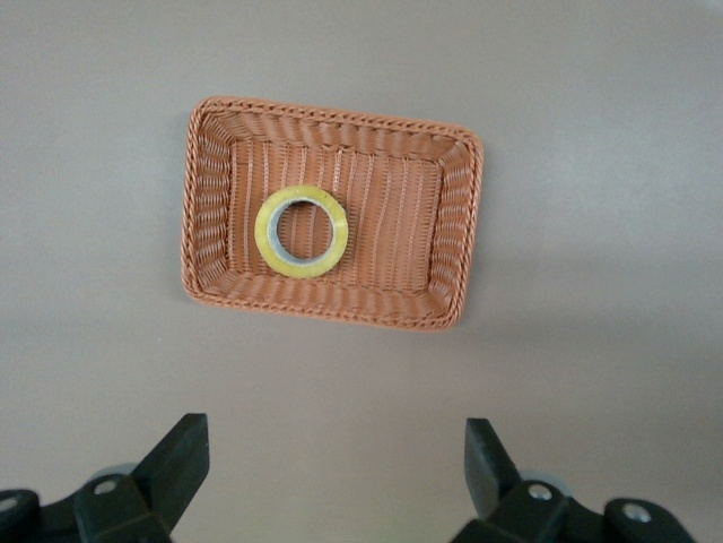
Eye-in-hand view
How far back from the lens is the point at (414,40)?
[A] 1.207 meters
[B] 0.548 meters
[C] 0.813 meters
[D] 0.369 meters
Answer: B
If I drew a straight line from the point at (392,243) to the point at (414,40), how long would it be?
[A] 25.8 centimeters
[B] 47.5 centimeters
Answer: A
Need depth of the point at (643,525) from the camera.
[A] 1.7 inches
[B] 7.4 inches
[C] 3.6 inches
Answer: C
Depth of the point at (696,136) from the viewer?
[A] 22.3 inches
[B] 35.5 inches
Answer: A
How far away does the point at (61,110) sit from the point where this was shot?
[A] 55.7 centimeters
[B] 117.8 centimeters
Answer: A
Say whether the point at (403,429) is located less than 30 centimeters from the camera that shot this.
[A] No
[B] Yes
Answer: A
